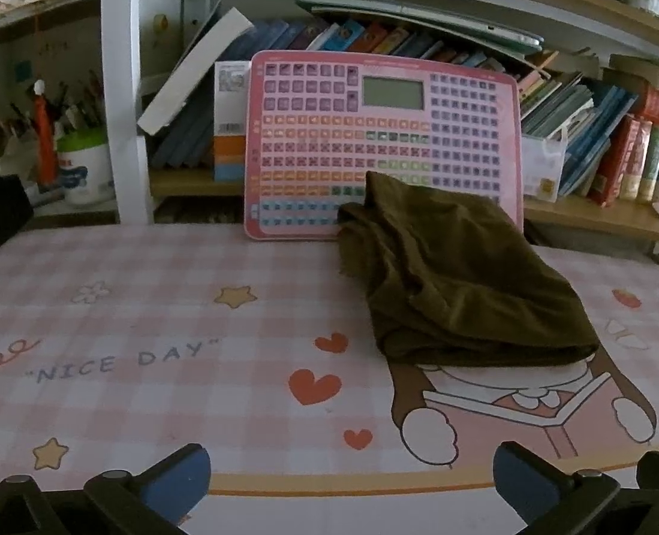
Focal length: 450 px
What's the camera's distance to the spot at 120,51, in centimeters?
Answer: Roughly 40.7 centimeters.
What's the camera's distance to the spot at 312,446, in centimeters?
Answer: Roughly 23.4 centimeters.
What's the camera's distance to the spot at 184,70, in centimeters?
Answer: Roughly 42.6 centimeters.
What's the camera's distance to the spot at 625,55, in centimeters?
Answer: Roughly 54.8 centimeters.
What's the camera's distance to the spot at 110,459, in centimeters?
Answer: Roughly 21.5 centimeters.
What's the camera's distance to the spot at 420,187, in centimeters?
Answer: Roughly 42.5 centimeters.
